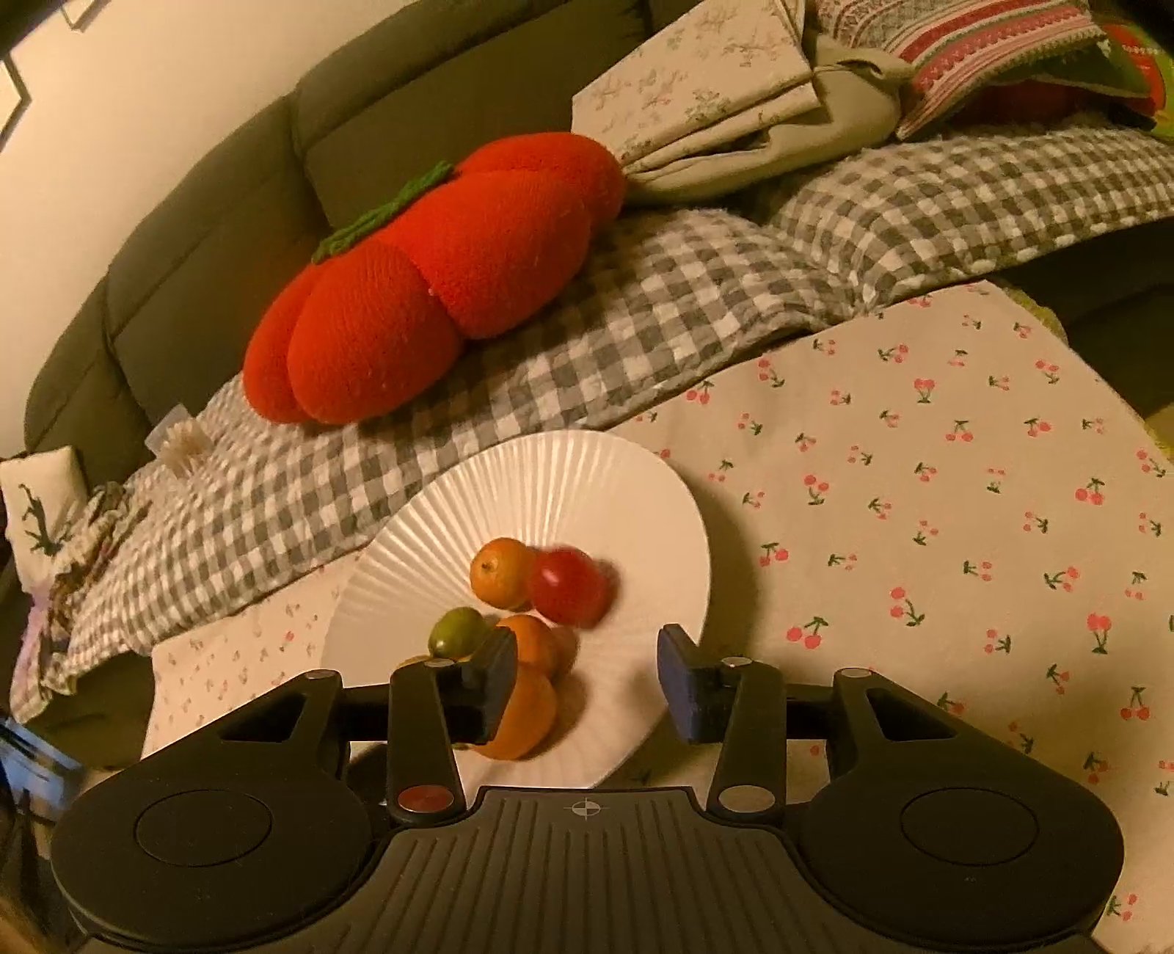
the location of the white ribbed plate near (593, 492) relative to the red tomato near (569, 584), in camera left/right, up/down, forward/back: 11 mm to the right, 42 mm up and 37 mm forward
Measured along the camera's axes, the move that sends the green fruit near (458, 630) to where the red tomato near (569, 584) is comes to 54 mm to the right, 26 mm up and 16 mm back.
